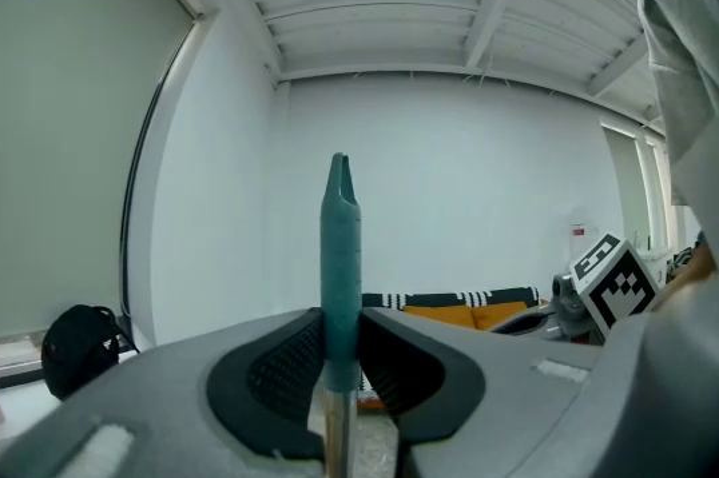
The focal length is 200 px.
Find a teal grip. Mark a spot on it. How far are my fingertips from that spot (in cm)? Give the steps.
Where the fingertips would meet: at (350, 305), depth ~ 11.0 cm
Teal grip: at (341, 212), depth ~ 9.3 cm
Ahead = object depth - fingertip depth = 9.3 - 11.0 = -1.7 cm
Right of the fingertips ~ -0.6 cm
Down from the fingertips ~ -5.3 cm
Straight-line distance = sqrt(ahead**2 + right**2 + down**2) = sqrt((-1.7)**2 + (-0.6)**2 + (-5.3)**2) = 5.6 cm
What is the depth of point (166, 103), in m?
0.83
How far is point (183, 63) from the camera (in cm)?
86.5
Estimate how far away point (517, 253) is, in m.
1.39
